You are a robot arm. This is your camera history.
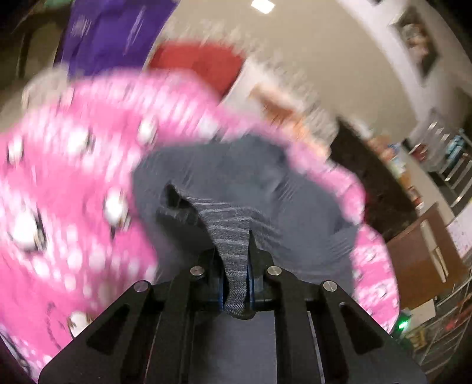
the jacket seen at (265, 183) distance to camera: 29.0 centimeters
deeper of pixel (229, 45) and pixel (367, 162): Pixel (367, 162)
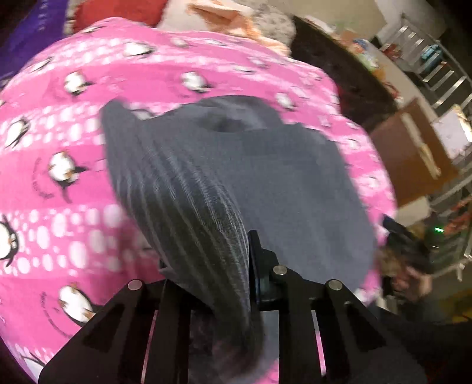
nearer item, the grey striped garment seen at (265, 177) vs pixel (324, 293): Pixel (324, 293)
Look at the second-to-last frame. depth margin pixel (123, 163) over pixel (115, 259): 6.0 centimeters
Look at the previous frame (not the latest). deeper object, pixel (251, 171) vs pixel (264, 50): Pixel (264, 50)
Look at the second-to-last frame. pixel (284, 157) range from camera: 32.2 centimeters
